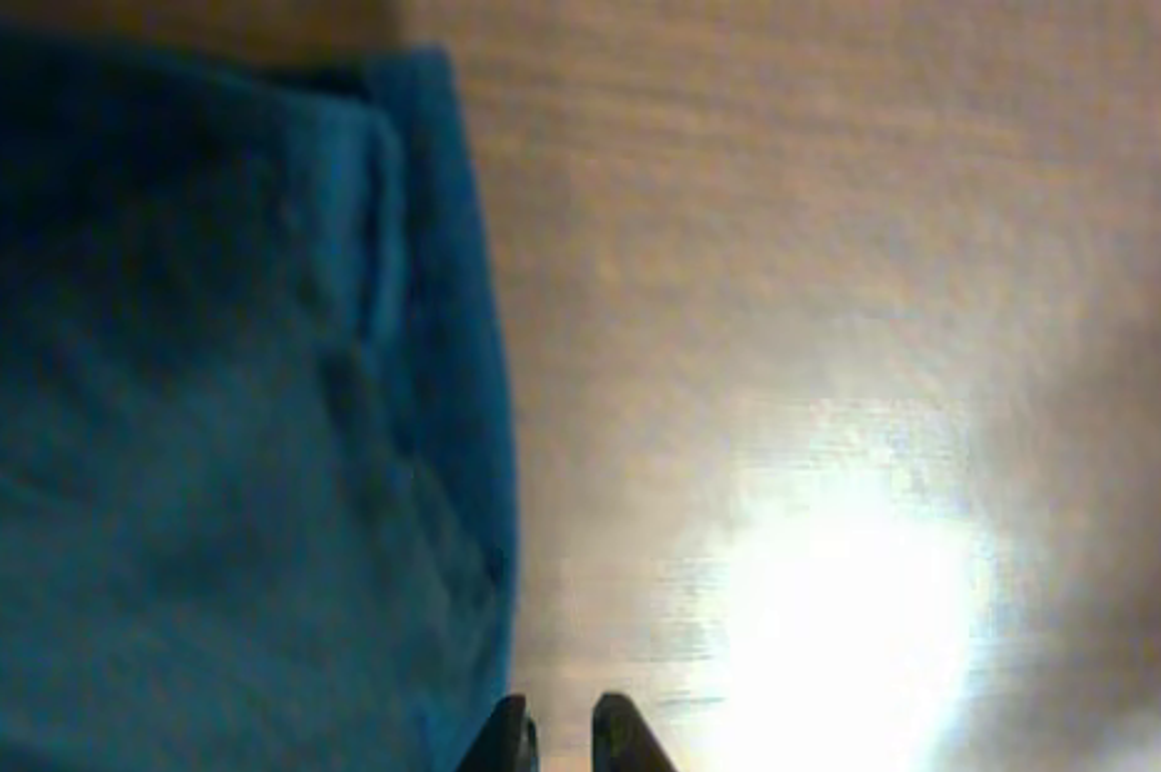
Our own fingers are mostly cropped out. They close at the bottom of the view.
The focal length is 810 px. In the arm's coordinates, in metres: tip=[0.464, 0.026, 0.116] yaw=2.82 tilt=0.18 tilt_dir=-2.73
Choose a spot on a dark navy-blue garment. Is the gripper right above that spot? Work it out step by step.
Dark navy-blue garment: at (148, 474)
Where the gripper would land: (511, 442)
Gap right in the picture ≈ -0.070 m
Gap up in the picture ≈ 0.009 m, after correcting for the viewing angle (in raw pixels, the point is below the landing spot)
Picture right, in the arm's axes = (cos(yaw), sin(yaw)) = (cos(2.82), sin(2.82)) = (-0.949, 0.316)
Picture up, in the arm's axes = (-sin(yaw), cos(yaw)) = (-0.316, -0.949)
Move = gap right · picture right + gap up · picture up = -0.070 · (-0.949, 0.316) + 0.009 · (-0.316, -0.949) = (0.064, -0.031) m
New position = tip + move = (0.464, 0.026) + (0.064, -0.031) = (0.528, -0.005) m
Length of the move = √(0.064² + (-0.031)²) = 0.071 m
Lined up (within 0.02 m)? 0.071 ≥ 0.02, so no
